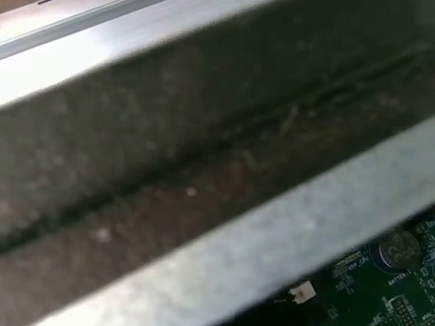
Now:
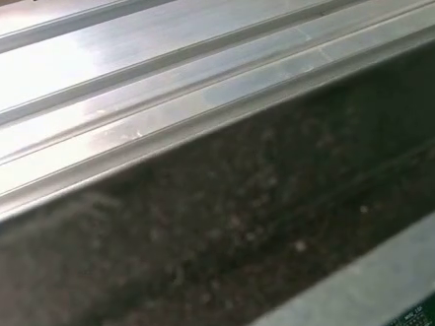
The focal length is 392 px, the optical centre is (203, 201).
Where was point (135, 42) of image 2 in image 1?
[137, 40]
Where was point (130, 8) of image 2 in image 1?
[132, 6]
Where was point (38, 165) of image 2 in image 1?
hidden
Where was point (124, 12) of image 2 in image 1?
[127, 10]
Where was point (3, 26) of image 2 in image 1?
[8, 30]
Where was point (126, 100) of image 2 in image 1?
hidden
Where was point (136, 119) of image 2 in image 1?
hidden
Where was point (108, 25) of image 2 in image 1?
[110, 24]
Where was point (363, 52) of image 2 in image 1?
hidden
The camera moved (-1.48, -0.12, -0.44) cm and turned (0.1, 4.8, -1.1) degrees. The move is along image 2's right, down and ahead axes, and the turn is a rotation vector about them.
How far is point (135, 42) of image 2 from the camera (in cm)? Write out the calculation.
In image 1: (137, 40)
Lens distortion: small
With the camera's turn undone = (137, 40) rotated by (-0.1, -4.8, 1.1) degrees = (106, 36)
Shift in x = 106 - 135 = -29 px
Pixels from centre = 106 - 203 = -97 px
Depth = (focal length * move right - pixels from centre * move ahead) / shift = (392 * (-1.48) - (-97) * (-0.44)) / (-29) = (-580.16 - 42.68) / (-29) = -622.84 / (-29) = 21.5 cm
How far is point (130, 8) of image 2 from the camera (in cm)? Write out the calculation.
In image 1: (132, 6)
Lens distortion: small
With the camera's turn undone = (132, 6) rotated by (-0.1, -4.8, 1.1) degrees = (101, 2)
Shift in x = 101 - 130 = -29 px
Pixels from centre = 101 - 203 = -102 px
Depth = (focal length * move right - pixels from centre * move ahead) / shift = (392 * (-1.48) - (-102) * (-0.44)) / (-29) = (-580.16 - 44.88) / (-29) = -625.04 / (-29) = 21.6 cm
